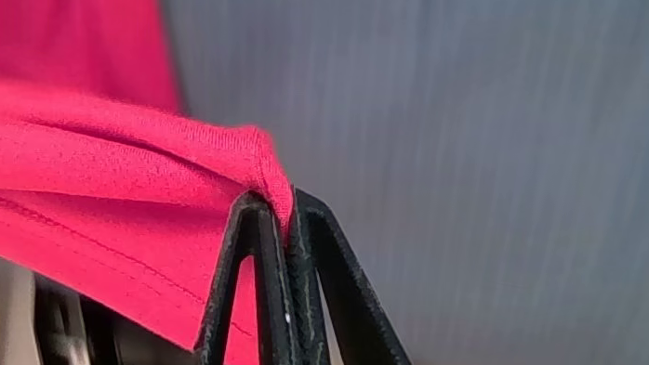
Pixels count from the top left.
What depth would a depth sensor at the camera report for the point at (438, 178)? In inches, please. Return JSON.

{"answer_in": 7.8}

What's the camera depth reading for the point at (75, 22)? In inches, please. Return JSON.

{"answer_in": 7.4}

Please give distance of the point at (629, 207) from the point at (75, 22). In inches, please. Return JSON.

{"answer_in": 7.1}

Determine whether the point at (376, 119) is positioned at a distance of less than 5 inches from the camera. Return JSON.

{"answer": false}

How far away does the point at (629, 207) sit from the point where this was shot? In inches, please. Return JSON.

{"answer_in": 7.5}

